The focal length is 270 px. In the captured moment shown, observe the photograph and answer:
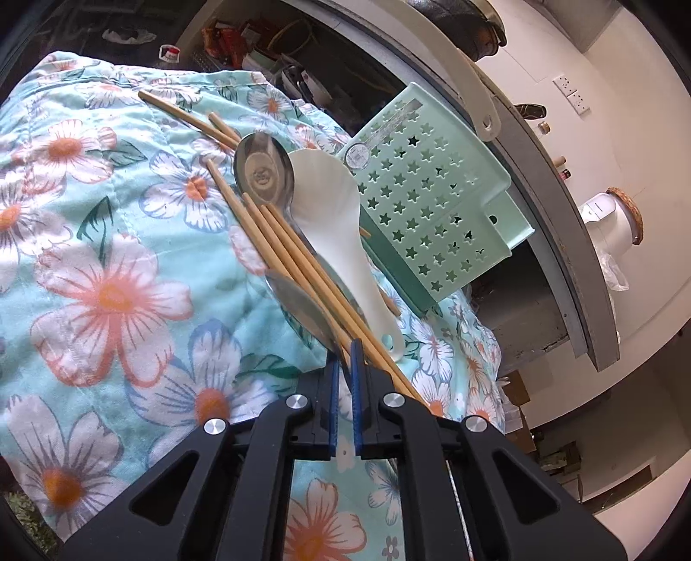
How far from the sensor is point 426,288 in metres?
0.23

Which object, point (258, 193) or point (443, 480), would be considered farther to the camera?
point (258, 193)

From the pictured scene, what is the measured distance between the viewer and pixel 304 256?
6.57 inches

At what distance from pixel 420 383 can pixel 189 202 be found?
19.3cm

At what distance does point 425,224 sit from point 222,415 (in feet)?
0.65

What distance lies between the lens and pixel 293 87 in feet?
2.03

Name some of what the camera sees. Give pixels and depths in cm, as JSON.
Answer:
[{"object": "basket", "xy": [432, 194], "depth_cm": 20.2}, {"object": "metal spoon", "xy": [298, 302], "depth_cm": 10.5}]

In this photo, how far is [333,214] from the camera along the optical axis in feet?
0.60

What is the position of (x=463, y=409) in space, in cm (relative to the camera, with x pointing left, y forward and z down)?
(-10.8, 20.2, 11.2)

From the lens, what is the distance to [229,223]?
0.453 ft

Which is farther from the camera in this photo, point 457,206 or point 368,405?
point 457,206

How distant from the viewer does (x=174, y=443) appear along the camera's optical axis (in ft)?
0.21

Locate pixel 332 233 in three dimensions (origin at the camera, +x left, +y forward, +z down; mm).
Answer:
(7, 183, -36)

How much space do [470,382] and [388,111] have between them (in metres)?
0.28

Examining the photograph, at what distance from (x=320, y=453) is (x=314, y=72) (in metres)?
1.28

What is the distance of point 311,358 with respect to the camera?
133 mm

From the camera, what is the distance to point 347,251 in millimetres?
180

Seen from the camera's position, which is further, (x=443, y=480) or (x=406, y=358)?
(x=406, y=358)
